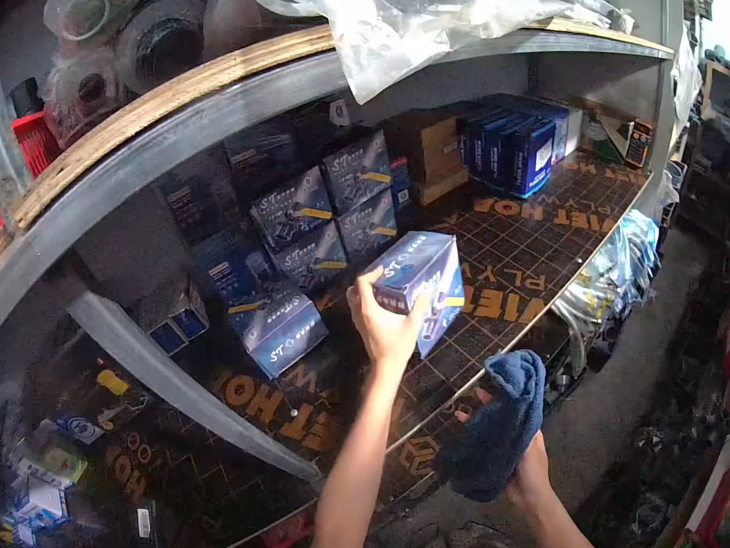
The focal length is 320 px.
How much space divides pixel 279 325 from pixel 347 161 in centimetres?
27.6

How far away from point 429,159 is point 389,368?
0.523 m

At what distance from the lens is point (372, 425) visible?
1.073ft

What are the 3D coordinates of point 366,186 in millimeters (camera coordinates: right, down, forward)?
(1, -152, 543)

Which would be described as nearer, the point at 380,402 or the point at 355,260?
the point at 380,402

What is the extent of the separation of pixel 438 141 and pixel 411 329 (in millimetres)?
520

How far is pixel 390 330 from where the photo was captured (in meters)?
0.351

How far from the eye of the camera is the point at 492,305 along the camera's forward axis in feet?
1.603

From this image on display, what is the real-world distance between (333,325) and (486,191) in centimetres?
50.0

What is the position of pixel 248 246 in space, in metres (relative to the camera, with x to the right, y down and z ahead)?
(-0.216, -0.050, 0.560)

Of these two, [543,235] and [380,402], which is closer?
[380,402]

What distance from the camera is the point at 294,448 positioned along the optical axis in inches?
15.48

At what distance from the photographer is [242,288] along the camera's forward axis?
59.0cm

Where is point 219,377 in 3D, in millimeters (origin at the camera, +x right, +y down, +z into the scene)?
(-262, 181, 507)

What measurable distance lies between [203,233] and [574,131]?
3.386ft

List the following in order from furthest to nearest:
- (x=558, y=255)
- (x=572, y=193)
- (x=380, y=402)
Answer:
1. (x=572, y=193)
2. (x=558, y=255)
3. (x=380, y=402)

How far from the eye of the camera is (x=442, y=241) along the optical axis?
406mm

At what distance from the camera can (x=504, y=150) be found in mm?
635

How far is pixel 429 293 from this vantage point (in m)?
0.387

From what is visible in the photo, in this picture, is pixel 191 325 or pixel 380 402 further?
pixel 191 325

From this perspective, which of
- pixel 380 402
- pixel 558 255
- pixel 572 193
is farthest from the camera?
pixel 572 193

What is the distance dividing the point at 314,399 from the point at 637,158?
106.8 cm

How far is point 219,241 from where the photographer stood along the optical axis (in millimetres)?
532
